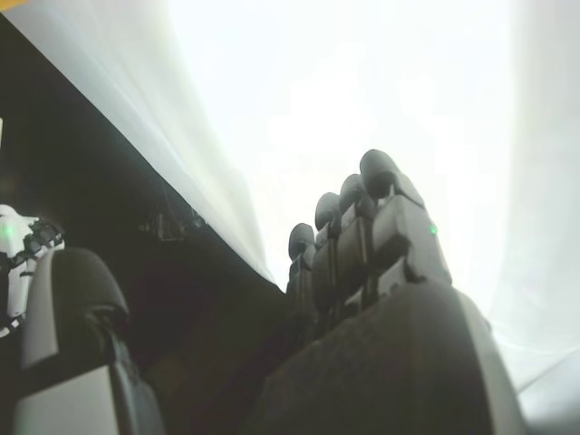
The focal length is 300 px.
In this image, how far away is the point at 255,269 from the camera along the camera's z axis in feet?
2.18
